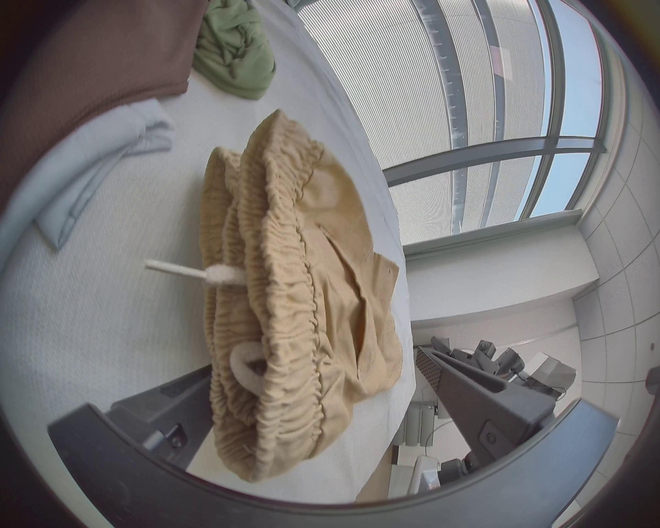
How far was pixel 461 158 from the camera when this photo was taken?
1.04 m

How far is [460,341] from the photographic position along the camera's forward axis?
1.96m

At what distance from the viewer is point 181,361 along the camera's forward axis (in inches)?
2.48

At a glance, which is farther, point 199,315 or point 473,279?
point 473,279

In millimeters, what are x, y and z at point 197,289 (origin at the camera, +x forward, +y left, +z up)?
(79, 70, -13)

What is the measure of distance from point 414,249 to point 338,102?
71.07 inches

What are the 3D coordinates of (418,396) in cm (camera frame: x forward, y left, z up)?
(192.3, -120.6, -180.4)

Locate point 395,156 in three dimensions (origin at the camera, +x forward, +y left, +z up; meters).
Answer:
(1.215, -0.512, 0.851)

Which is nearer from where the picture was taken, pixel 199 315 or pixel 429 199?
pixel 199 315

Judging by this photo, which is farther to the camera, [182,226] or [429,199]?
[429,199]

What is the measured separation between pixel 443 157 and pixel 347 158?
128.5 cm

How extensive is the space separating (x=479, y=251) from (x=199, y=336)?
2403mm

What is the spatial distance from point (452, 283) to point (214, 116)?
7.318 ft

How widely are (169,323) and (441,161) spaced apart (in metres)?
1.64

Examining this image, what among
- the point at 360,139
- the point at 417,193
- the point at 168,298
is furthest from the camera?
the point at 417,193

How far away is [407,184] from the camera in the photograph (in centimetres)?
133.2

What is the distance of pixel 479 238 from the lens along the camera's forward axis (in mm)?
1606

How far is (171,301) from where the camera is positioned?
0.07 metres

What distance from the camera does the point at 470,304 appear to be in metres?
1.59

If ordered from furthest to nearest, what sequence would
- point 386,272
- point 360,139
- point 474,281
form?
point 474,281 > point 360,139 > point 386,272

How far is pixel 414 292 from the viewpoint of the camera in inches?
76.09

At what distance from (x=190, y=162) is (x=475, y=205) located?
208.4cm

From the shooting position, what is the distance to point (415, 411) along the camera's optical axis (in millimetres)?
1669
